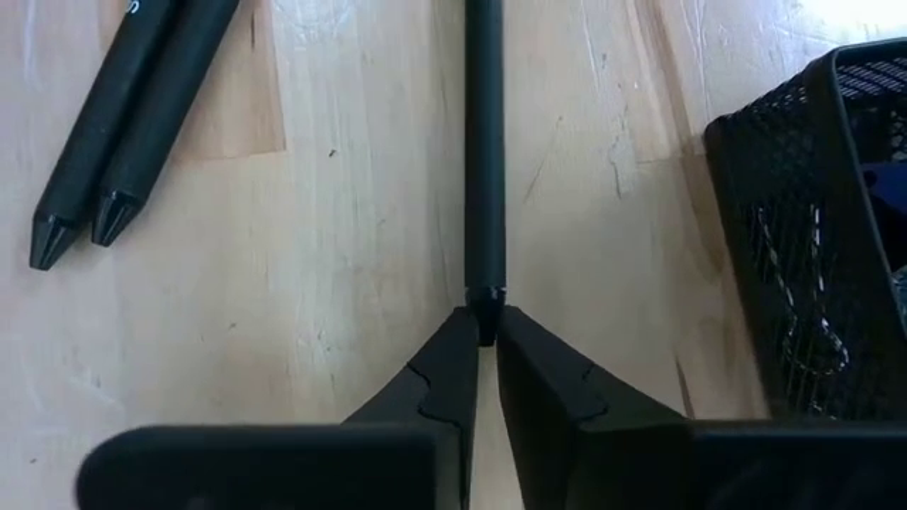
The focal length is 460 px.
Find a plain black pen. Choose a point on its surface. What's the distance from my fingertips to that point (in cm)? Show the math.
Where the fingertips would meet: at (495, 330), depth: about 10.9 cm
Plain black pen: at (167, 94), depth: about 10.8 cm
Forward = object depth - fingertip depth = 10.8 - 10.9 = -0.1 cm
Right of the fingertips: about -7.8 cm
Down from the fingertips: about -5.6 cm
Straight-line distance = sqrt(forward^2 + right^2 + down^2) = sqrt((-0.1)^2 + (-7.8)^2 + (-5.6)^2) = 9.6 cm
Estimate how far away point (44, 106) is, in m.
0.114
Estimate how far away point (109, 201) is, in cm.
10.5
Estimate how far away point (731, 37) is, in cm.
12.4
